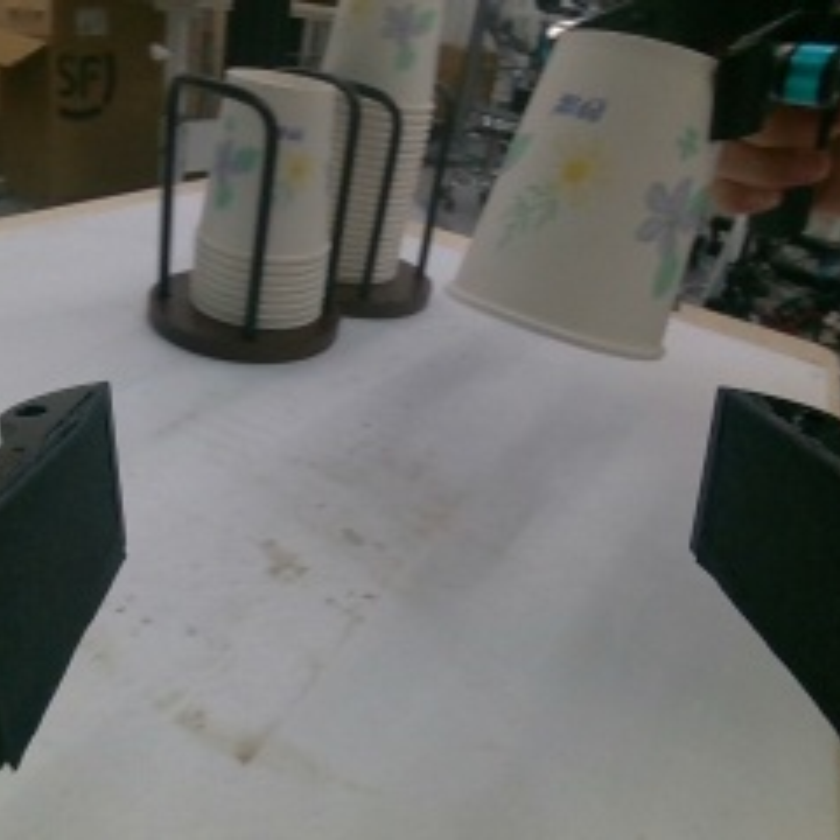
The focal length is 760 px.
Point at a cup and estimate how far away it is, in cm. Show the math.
Location: (593, 211)
Edges: (505, 159), (700, 217)
Size in the image = sqrt((700 - 505)^2 + (217 - 159)^2) = 203 px
Actual size: about 5.8 cm
Distance = focal length * actual size / size in the image = 760 * 5.8 / 203 = 21.7 cm
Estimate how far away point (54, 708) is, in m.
0.200
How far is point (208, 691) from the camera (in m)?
0.212
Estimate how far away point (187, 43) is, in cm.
232.6
